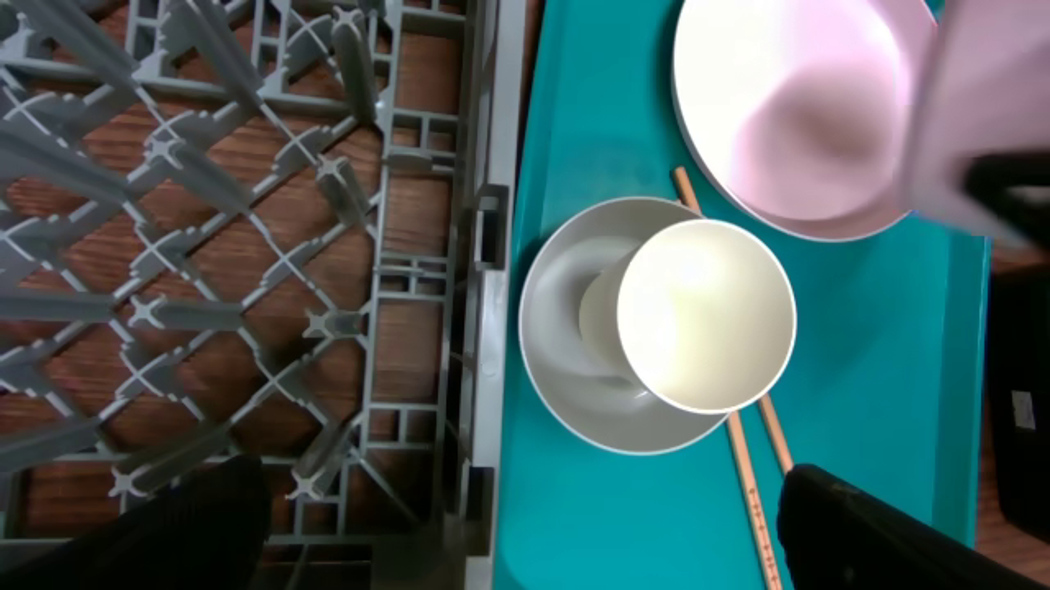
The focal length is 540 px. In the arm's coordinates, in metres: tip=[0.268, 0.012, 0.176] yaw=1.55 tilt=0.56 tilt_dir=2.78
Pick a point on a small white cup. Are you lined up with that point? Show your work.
Small white cup: pixel (686, 308)
Spot straight below the gripper: (471, 414)
Gap right in the image ~ 0.088 m
Gap up in the image ~ 0.037 m
Image right, in the arm's axes = (cos(yaw), sin(yaw)) = (cos(1.55), sin(1.55)) = (0.021, 1.000)
Image up, in the arm's axes = (-sin(yaw), cos(yaw)) = (-1.000, 0.021)
Move = gap right * image right + gap up * image up = 0.088 * (0.021, 1.000) + 0.037 * (-1.000, 0.021) = (-0.035, 0.089) m
Target = tip + move = (0.268, 0.012) + (-0.035, 0.089) = (0.233, 0.101) m
Length of the move = sqrt((-0.035)**2 + 0.089**2) = 0.096 m
Lined up (within 0.02 m)? 0.096 >= 0.02, so no
